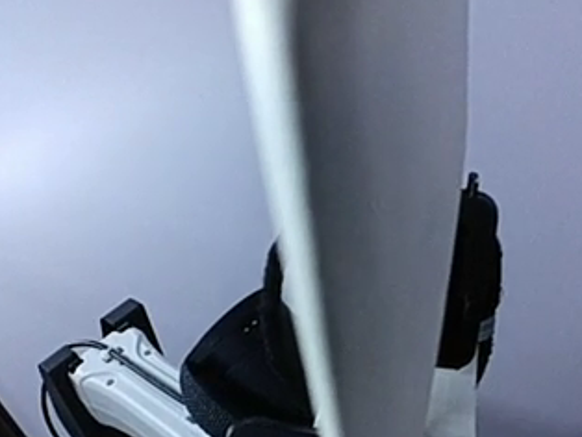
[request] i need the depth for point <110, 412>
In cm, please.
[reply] 41.5 cm
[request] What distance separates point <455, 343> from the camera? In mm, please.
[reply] 172 mm
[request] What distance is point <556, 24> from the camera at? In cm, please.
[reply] 66.9 cm
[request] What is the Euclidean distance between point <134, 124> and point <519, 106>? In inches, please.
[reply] 16.9 in
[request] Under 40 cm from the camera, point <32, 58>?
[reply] no
